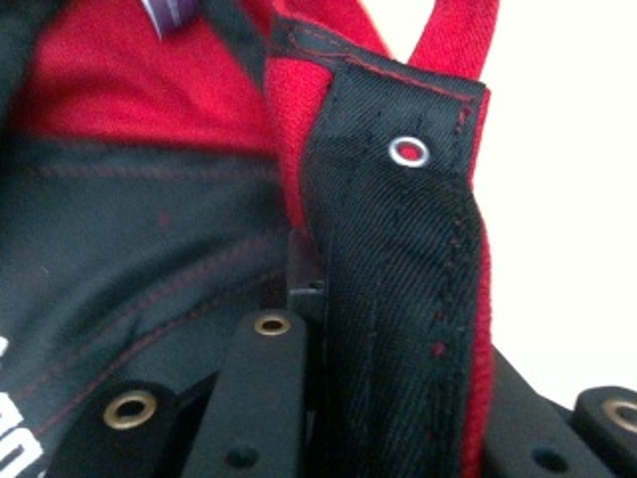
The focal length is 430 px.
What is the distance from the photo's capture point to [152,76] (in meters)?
0.131

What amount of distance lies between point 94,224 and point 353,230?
81mm

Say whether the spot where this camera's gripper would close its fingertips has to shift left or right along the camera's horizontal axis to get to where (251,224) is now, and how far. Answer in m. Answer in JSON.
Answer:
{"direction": "left", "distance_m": 0.021}

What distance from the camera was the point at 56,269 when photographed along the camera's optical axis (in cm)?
11.0

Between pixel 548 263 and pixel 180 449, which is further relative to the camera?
pixel 548 263

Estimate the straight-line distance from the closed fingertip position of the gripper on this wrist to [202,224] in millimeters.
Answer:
38

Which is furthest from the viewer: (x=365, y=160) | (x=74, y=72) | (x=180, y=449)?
(x=74, y=72)

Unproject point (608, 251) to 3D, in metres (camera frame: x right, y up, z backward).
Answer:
(0.107, -0.005, -0.167)

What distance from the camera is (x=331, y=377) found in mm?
71

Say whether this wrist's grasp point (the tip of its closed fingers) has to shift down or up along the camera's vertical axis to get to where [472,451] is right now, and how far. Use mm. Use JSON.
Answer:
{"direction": "down", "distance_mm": 21}

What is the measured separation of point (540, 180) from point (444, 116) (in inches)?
4.44

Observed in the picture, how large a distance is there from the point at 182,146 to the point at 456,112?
8.6cm

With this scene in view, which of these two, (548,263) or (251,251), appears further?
(548,263)

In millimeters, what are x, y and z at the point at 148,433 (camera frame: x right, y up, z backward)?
(-22, -25, -54)

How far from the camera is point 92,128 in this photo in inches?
4.89

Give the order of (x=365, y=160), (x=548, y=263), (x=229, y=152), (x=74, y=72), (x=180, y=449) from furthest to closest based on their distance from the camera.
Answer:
(x=548, y=263) > (x=229, y=152) > (x=74, y=72) > (x=365, y=160) > (x=180, y=449)

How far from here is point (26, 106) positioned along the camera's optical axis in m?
0.119

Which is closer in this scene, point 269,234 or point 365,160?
point 365,160

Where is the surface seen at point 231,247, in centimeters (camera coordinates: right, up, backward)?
(-2.4, -0.2, -12.0)

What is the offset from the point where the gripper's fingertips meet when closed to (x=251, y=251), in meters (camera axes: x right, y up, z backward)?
(-0.020, 0.003, -0.008)

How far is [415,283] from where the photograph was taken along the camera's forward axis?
0.219 feet

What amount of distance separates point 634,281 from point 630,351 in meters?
0.027

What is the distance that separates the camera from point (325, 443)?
0.231 feet

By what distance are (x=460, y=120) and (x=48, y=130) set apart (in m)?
0.115

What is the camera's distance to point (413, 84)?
0.085 m

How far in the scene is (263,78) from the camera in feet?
0.498

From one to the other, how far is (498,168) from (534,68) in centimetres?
6.4
